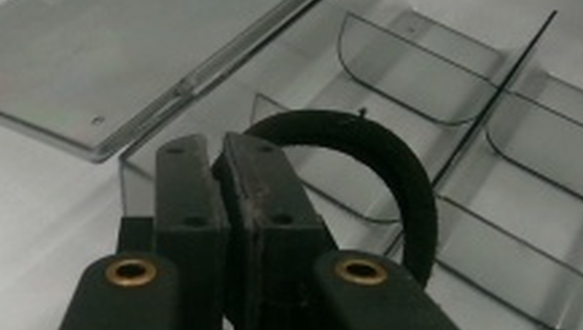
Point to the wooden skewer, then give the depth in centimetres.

There isn't a wooden skewer in this view.

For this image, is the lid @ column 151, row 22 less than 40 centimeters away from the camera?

Yes.

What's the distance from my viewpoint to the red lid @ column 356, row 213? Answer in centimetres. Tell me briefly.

I can't spot any red lid.

